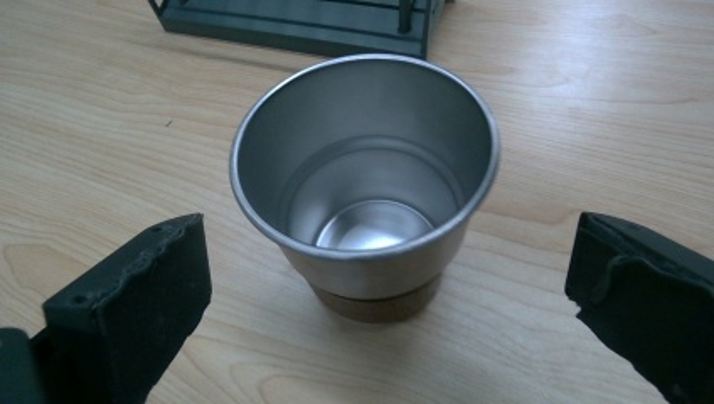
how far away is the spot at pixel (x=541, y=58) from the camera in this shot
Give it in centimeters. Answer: 24.0 centimeters.
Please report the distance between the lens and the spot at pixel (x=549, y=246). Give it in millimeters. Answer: 170 millimeters.
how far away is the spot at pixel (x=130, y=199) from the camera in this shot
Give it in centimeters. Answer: 21.4 centimeters.
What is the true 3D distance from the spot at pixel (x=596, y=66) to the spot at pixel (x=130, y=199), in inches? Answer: 11.7 inches.
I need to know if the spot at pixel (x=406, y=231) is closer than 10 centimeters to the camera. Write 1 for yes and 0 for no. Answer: 0
